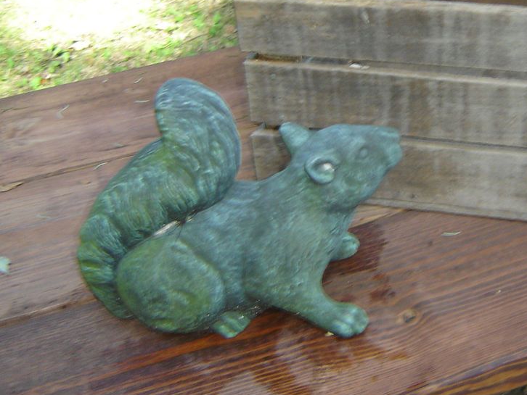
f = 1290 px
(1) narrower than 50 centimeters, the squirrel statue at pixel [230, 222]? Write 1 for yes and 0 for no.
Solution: 1
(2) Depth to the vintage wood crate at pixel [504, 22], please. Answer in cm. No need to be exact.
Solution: Around 106 centimeters.
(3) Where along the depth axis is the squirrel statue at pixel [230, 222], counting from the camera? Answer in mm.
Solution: Around 995 millimeters.
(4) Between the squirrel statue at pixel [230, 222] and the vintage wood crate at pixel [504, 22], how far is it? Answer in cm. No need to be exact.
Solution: Around 27 centimeters.
